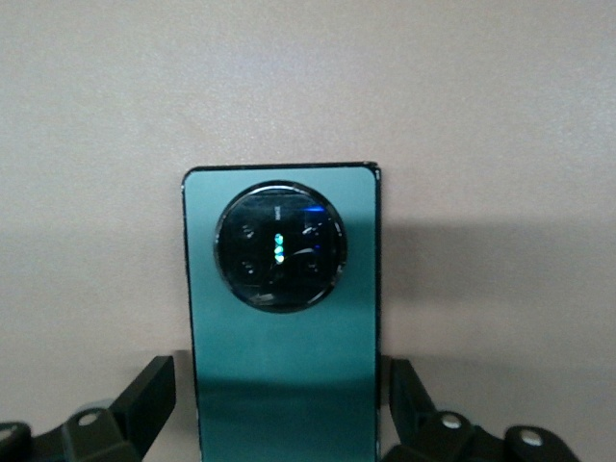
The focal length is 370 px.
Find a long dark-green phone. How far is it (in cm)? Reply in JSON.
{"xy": [282, 327], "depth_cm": 13.9}
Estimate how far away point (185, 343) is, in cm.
15.1
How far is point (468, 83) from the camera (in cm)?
13.5
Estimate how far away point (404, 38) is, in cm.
13.4
